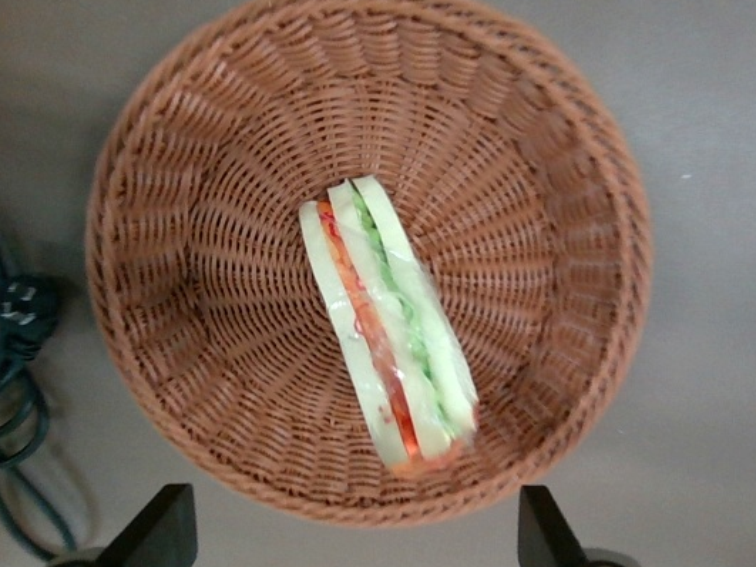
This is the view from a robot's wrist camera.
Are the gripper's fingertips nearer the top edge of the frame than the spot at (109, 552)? yes
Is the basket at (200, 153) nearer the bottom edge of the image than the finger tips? no
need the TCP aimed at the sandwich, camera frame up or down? up
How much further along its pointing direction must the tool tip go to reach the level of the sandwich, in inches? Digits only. 4.1
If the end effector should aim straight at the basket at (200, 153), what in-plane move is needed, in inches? 3.9 to the left, 4.6 up
